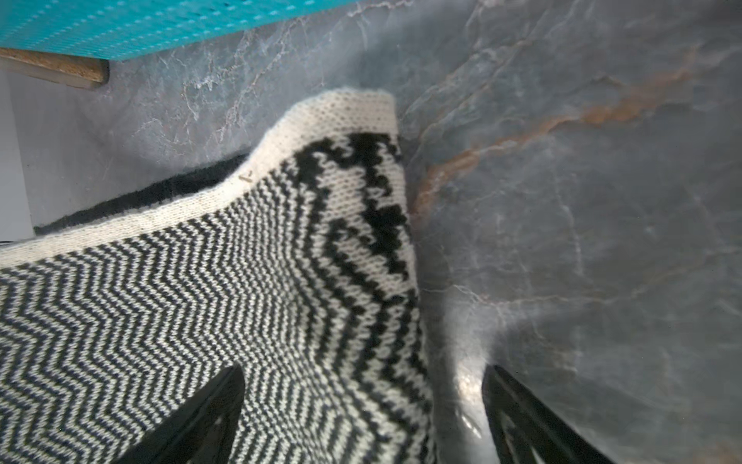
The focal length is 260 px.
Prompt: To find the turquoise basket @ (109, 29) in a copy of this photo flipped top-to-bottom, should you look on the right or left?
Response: Left

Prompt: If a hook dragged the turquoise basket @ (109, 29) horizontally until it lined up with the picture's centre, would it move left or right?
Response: Right

